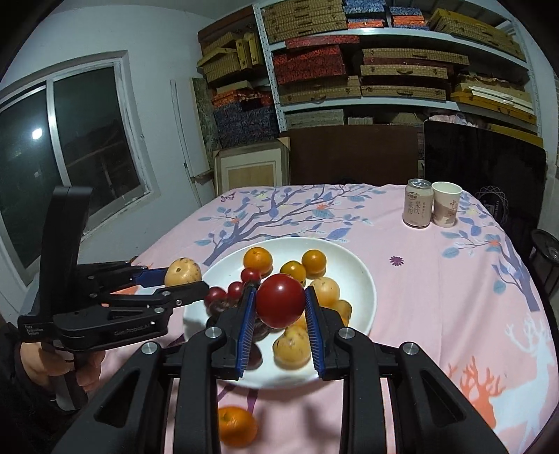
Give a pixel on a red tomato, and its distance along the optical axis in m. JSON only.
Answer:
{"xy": [280, 305], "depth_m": 0.105}

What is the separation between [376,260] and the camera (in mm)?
335

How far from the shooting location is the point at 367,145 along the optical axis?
3.701ft

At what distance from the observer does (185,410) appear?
39 mm

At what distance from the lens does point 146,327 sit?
10.9 centimetres

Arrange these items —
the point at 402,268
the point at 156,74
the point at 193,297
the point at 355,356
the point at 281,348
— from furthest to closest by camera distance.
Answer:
the point at 156,74 → the point at 402,268 → the point at 281,348 → the point at 193,297 → the point at 355,356

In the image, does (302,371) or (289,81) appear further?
(289,81)

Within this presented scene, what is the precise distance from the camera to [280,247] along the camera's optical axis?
372mm

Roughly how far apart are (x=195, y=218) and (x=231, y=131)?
4.157 ft

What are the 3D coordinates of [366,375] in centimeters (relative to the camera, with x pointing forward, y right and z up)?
(5.2, 2.6, -4.2)

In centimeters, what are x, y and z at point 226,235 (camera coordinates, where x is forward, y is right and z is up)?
(49.6, -12.8, 0.6)

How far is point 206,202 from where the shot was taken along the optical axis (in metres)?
1.701

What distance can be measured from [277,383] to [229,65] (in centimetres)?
182.4

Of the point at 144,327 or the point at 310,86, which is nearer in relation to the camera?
the point at 144,327

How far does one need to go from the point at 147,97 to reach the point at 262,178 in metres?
1.049

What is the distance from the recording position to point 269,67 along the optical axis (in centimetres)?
110.5

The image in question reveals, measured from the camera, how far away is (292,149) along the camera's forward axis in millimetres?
1342

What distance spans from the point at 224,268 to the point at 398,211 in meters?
0.401
